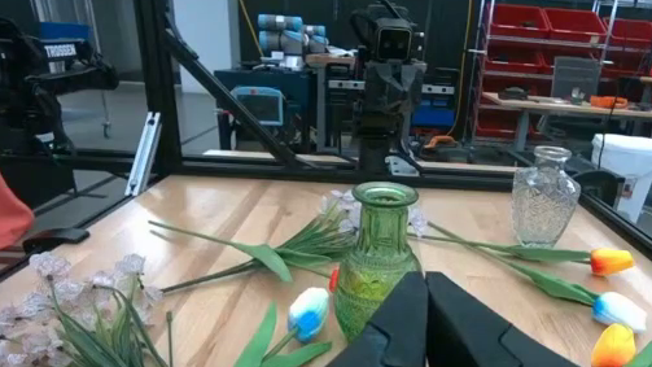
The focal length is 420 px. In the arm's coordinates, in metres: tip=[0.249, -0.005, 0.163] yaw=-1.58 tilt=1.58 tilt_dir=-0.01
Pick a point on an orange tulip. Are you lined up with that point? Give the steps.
Orange tulip: pixel (615, 349)
Going straight down, the gripper lands: below the image
Gap right in the image: about 0.171 m
Gap up in the image: about 0.167 m
Image right, in the arm's axes = (cos(yaw), sin(yaw)) = (cos(-1.58), sin(-1.58)) = (-0.009, -1.000)
Image up, in the arm's axes = (-sin(yaw), cos(yaw)) = (1.000, -0.009)
Move = gap right * image right + gap up * image up = 0.171 * (-0.009, -1.000) + 0.167 * (1.000, -0.009) = (0.165, -0.173) m
New position = tip + move = (0.249, -0.005) + (0.165, -0.173) = (0.414, -0.178) m
Length of the move = sqrt(0.165^2 + (-0.173)^2) = 0.239 m
Lined up (within 0.02 m)? 0.239 >= 0.02, so no
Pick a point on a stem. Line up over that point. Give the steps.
Stem: pixel (293, 332)
Going straight down, the gripper lands: below the image
Gap right in the image: about -0.079 m
Gap up in the image: about 0.189 m
Image right, in the arm's axes = (cos(yaw), sin(yaw)) = (cos(-1.58), sin(-1.58)) = (-0.009, -1.000)
Image up, in the arm's axes = (-sin(yaw), cos(yaw)) = (1.000, -0.009)
Move = gap right * image right + gap up * image up = -0.079 * (-0.009, -1.000) + 0.189 * (1.000, -0.009) = (0.190, 0.077) m
New position = tip + move = (0.249, -0.005) + (0.190, 0.077) = (0.439, 0.072) m
Length of the move = sqrt(0.190^2 + 0.077^2) = 0.205 m
Lined up already (within 0.02 m)? 0.205 >= 0.02, so no
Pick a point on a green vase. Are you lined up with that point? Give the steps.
Green vase: pixel (379, 260)
Going straight down, the gripper lands: below the image
Gap right in the image: about -0.012 m
Gap up in the image: about 0.188 m
Image right, in the arm's axes = (cos(yaw), sin(yaw)) = (cos(-1.58), sin(-1.58)) = (-0.009, -1.000)
Image up, in the arm's axes = (-sin(yaw), cos(yaw)) = (1.000, -0.009)
Move = gap right * image right + gap up * image up = -0.012 * (-0.009, -1.000) + 0.188 * (1.000, -0.009) = (0.188, 0.010) m
New position = tip + move = (0.249, -0.005) + (0.188, 0.010) = (0.437, 0.005) m
Length of the move = sqrt(0.188^2 + 0.010^2) = 0.188 m
Lined up (within 0.02 m)? 0.188 >= 0.02, so no
